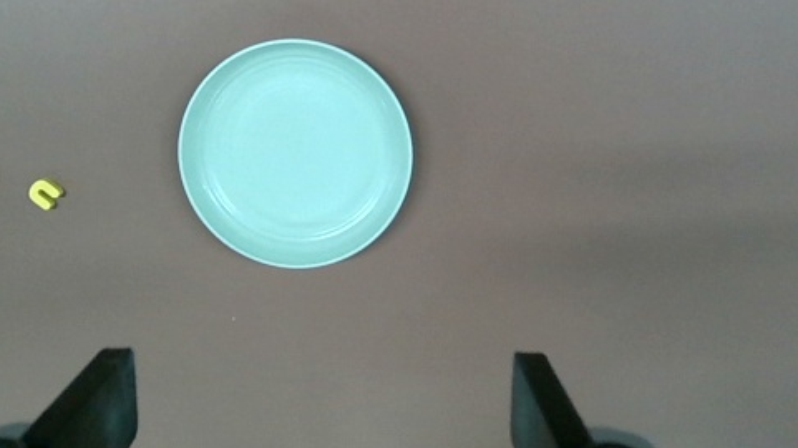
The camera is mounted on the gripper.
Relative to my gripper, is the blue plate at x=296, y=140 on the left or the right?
left
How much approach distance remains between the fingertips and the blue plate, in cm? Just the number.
40.4
